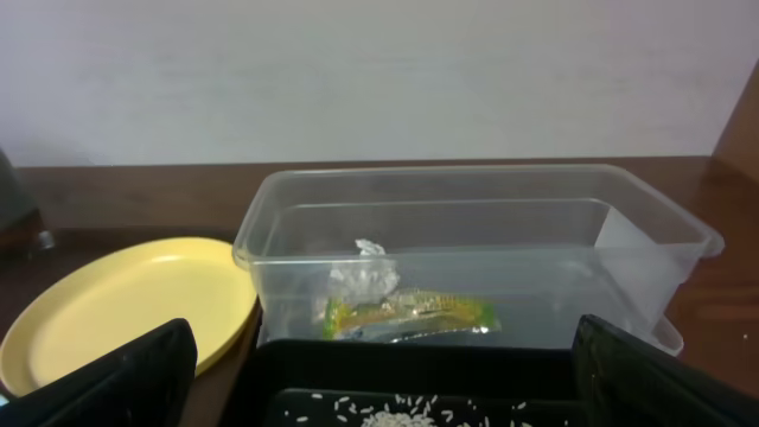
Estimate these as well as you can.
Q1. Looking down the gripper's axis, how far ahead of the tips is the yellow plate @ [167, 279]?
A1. 9.3 inches

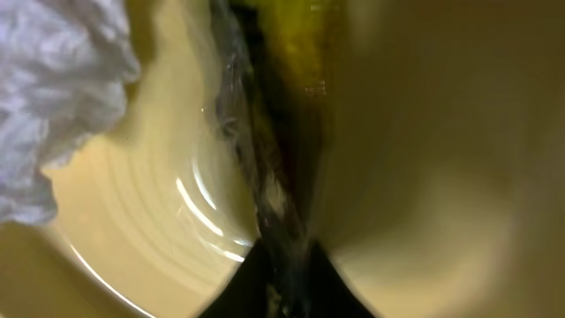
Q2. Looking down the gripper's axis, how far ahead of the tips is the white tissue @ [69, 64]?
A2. 0.3 inches

